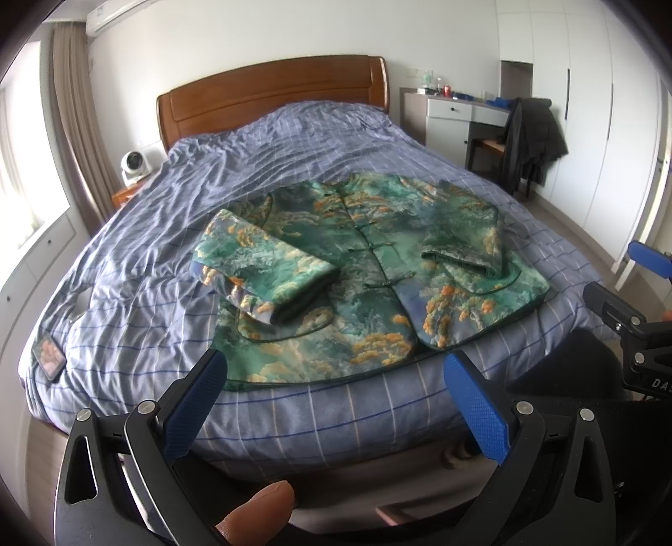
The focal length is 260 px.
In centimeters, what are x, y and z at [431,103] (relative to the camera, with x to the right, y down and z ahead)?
(69.7, -127.5, 147.3)

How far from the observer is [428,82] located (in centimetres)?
165.6

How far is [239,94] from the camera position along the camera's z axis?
4.828 feet

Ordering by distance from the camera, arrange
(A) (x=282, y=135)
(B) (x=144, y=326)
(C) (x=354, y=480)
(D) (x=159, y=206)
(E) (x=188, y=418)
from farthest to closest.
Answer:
(A) (x=282, y=135)
(D) (x=159, y=206)
(C) (x=354, y=480)
(B) (x=144, y=326)
(E) (x=188, y=418)

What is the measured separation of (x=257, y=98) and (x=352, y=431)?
6.739 ft

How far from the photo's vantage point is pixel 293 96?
5.151ft

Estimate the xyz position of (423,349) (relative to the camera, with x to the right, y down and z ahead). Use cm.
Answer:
(11.9, 9.4, 32.4)

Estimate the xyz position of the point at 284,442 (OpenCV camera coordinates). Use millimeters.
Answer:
(-63, 205, 276)

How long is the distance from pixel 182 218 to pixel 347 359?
68.1cm

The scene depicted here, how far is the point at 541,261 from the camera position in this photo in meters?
0.436

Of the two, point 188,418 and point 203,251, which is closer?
point 188,418

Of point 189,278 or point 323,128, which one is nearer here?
point 189,278

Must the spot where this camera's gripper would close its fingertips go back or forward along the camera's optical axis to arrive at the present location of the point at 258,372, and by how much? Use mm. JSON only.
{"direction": "forward", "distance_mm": 163}

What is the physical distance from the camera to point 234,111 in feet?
5.035

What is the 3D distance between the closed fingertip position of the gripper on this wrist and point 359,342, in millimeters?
207

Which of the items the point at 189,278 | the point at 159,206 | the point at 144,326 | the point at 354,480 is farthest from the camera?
the point at 159,206

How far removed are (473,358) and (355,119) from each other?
5.166ft

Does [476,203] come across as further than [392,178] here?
No

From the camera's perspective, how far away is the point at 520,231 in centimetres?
53.0

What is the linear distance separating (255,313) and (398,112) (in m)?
2.282

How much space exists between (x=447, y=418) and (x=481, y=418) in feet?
0.937

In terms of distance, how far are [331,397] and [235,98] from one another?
2.036 metres

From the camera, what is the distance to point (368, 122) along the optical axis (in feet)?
4.610

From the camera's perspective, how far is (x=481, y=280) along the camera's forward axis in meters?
0.378

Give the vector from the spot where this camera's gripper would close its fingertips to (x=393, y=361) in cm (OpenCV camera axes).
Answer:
(7.2, 6.8, 17.4)

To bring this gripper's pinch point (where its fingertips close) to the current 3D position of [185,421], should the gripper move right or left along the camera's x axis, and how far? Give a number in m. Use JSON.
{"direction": "left", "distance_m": 0.052}

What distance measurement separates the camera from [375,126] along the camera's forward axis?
139.1 cm
